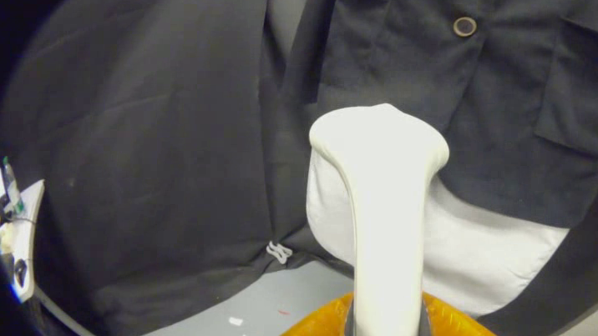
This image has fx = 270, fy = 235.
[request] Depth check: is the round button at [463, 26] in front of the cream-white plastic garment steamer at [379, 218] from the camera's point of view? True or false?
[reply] false
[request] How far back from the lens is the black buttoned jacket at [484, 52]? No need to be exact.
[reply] ~19 centimetres
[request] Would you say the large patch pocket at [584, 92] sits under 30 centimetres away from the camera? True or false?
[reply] true
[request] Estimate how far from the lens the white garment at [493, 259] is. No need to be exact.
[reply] ~22 centimetres
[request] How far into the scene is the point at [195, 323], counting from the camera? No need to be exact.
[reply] ~113 centimetres
